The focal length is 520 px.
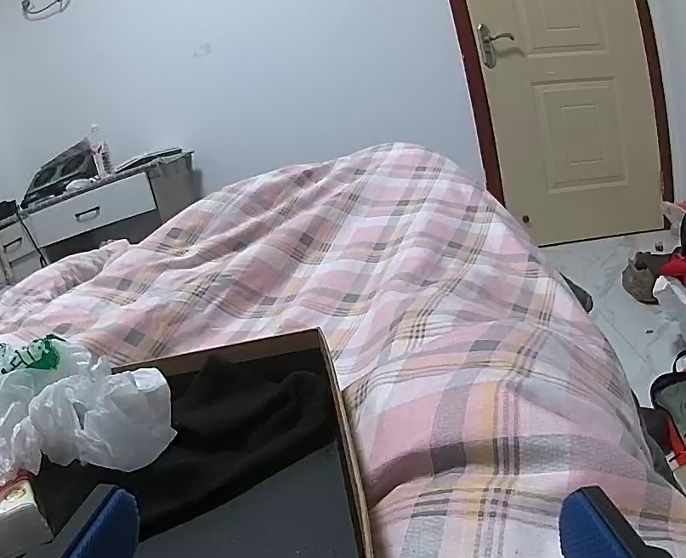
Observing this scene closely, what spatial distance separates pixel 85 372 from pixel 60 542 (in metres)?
0.18

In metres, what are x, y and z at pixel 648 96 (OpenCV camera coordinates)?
(1.325, -0.845, 1.942)

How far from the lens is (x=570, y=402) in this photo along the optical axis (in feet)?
0.63

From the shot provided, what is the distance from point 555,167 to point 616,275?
1.830ft

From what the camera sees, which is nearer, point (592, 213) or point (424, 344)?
point (424, 344)

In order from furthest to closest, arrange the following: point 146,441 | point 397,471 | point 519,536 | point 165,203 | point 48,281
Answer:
1. point 165,203
2. point 48,281
3. point 146,441
4. point 397,471
5. point 519,536

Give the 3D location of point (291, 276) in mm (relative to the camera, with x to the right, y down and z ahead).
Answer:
(-53, -3, 552)

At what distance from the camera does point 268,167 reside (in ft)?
7.13

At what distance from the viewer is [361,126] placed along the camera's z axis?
2106 mm

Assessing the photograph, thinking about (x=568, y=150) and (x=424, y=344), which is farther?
(x=568, y=150)

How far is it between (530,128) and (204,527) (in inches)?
84.84

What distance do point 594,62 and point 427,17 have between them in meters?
0.73

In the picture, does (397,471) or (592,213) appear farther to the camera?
(592,213)

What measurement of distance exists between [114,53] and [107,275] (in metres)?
1.94

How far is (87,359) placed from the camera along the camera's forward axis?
244 mm

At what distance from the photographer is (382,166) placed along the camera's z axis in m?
0.73

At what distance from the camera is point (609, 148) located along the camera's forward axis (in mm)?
2039

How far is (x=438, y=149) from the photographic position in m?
2.12

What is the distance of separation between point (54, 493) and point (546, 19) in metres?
2.28

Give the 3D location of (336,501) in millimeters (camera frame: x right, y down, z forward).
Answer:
(-3, 94, 210)

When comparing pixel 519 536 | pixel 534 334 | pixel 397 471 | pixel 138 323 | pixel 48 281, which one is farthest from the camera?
pixel 48 281

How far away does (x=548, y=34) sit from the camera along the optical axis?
1906 millimetres

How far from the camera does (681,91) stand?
1.77m
